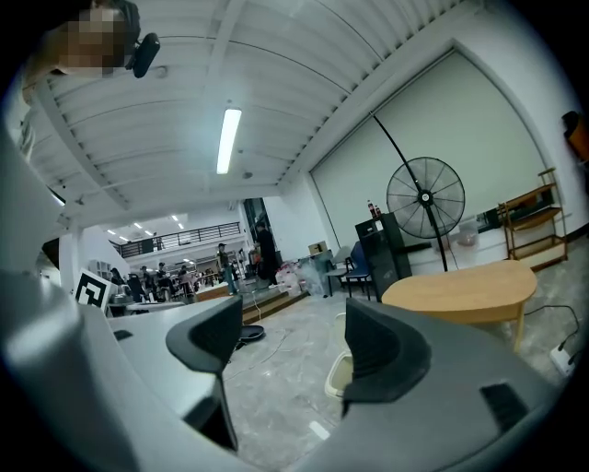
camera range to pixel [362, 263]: 2.0 meters.
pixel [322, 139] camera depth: 2.2 meters.
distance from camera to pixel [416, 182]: 1.1 meters.
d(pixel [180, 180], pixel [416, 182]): 3.6 meters.
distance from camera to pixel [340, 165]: 2.4 meters.
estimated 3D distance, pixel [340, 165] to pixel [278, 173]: 1.6 meters.
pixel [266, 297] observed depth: 2.8 meters.
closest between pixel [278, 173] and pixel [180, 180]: Pixel [180, 180].
